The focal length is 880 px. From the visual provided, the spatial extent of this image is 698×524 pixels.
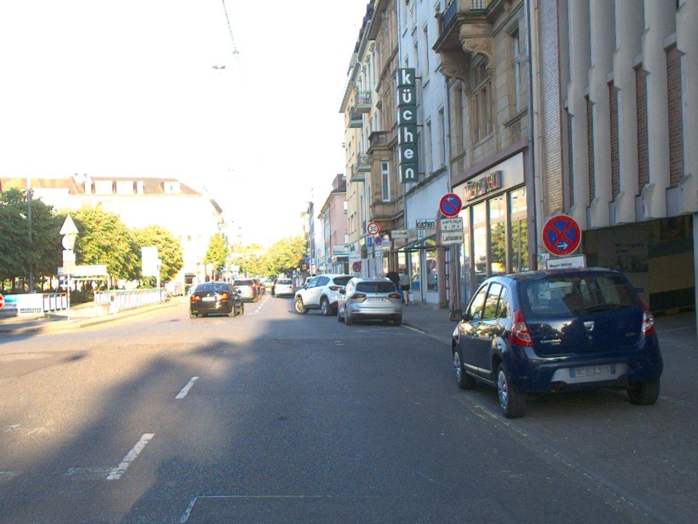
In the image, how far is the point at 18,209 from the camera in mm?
62417

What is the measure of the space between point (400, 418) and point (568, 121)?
41.7 ft

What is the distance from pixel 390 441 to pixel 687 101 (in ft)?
28.6

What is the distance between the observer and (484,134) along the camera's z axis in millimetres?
28487

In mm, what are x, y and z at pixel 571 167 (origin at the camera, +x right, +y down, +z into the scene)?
(5122, -2064, 20652)

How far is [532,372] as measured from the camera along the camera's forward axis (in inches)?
370

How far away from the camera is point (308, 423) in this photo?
933cm

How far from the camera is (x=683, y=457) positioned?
24.1ft

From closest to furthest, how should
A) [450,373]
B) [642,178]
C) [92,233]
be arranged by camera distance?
[450,373] < [642,178] < [92,233]

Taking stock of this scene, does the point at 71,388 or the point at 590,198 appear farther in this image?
the point at 590,198

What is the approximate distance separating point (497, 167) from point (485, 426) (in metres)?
17.8

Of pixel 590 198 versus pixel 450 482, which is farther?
pixel 590 198

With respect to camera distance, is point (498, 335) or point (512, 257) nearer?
point (498, 335)

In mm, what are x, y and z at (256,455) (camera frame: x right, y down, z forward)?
(-801, 1588, 7525)

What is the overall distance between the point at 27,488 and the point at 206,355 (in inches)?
438

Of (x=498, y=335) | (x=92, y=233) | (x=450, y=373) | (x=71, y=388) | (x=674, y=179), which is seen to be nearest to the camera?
(x=498, y=335)

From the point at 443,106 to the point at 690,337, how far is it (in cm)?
1974

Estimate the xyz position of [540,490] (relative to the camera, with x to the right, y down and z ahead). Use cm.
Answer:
(142, 162, 661)

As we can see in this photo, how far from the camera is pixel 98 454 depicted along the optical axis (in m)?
7.61

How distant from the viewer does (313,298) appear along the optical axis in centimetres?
3777

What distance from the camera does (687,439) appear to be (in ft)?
26.0

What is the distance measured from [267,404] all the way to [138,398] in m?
1.82

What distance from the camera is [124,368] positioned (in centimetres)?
1532
